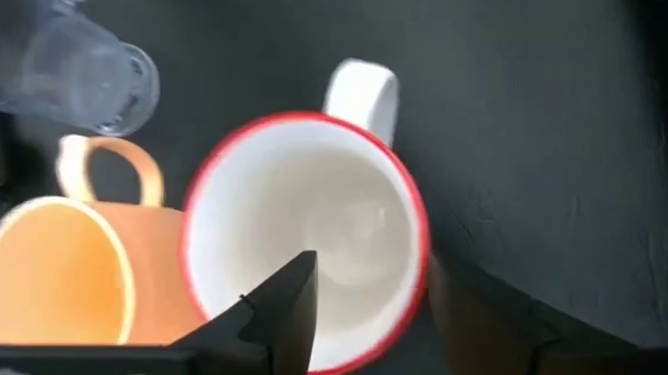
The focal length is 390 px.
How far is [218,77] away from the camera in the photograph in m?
0.257

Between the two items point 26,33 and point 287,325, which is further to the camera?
point 26,33

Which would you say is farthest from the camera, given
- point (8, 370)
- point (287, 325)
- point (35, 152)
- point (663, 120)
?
point (35, 152)

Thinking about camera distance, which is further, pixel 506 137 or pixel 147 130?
pixel 147 130

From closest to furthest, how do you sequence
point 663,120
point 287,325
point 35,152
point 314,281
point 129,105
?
point 287,325
point 314,281
point 663,120
point 129,105
point 35,152

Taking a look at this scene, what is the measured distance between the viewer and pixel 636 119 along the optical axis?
192 millimetres

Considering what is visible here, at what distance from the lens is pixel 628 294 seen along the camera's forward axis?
0.184 metres

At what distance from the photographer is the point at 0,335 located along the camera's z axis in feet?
0.561

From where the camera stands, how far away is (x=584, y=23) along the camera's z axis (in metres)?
0.203

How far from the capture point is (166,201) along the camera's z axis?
0.257 meters

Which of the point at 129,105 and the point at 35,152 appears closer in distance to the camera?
the point at 129,105

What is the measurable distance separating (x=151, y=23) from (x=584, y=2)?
26.7 centimetres

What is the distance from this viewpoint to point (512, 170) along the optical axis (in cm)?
20.5

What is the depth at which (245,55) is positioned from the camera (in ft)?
0.830

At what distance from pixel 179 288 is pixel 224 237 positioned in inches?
2.34

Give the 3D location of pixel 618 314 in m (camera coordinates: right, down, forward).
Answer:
(0.137, 0.062, 0.184)

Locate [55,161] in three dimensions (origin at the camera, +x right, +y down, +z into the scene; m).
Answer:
(-0.205, -0.019, 0.284)

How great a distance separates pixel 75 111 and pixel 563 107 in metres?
0.273

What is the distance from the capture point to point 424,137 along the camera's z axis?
219 millimetres

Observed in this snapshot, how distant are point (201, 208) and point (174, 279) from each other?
0.065m

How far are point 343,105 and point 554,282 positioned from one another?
14.3cm

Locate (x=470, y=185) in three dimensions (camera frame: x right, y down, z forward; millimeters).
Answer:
(74, -1, 210)

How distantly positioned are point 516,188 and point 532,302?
0.145 meters
